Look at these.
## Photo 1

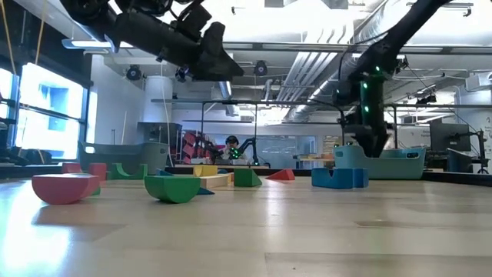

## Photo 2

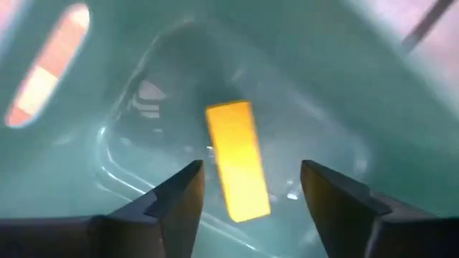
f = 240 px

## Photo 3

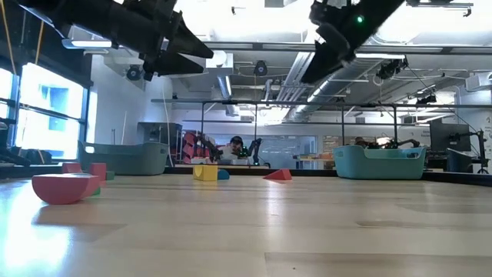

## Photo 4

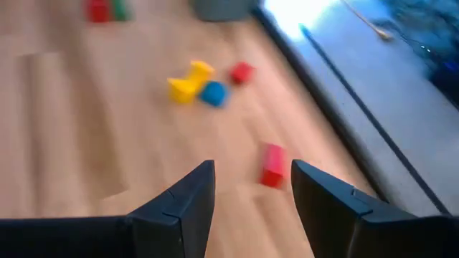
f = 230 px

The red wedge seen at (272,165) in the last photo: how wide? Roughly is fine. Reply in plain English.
The red wedge seen at (272,165) in the last photo: about 3 cm.
